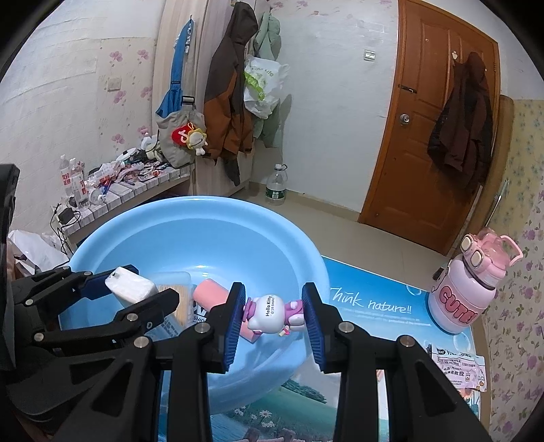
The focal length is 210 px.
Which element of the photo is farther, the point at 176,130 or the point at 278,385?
the point at 176,130

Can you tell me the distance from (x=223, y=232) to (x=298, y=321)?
0.632 feet

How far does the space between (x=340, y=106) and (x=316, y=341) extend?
1563mm

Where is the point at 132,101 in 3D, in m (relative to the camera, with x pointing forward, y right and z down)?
(0.866, -0.859, -0.807)

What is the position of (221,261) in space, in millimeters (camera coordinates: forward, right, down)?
(277, -70, 39)

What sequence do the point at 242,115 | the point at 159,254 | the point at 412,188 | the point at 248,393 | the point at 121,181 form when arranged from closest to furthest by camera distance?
1. the point at 248,393
2. the point at 159,254
3. the point at 121,181
4. the point at 242,115
5. the point at 412,188

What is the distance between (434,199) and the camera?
1215 millimetres

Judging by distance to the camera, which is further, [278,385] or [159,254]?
[159,254]

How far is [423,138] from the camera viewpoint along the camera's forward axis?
1.06m

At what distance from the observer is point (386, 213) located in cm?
145.9

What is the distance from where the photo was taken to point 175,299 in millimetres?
134

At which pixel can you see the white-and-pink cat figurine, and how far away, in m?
(269, 313), 0.103 m

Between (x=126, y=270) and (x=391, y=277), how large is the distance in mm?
1323

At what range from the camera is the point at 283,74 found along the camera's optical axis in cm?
97.3

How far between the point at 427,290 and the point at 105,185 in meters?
1.92

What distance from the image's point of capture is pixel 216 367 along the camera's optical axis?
0.06m

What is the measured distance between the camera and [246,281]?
10.30 inches

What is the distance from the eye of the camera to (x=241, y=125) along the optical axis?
3.374 feet
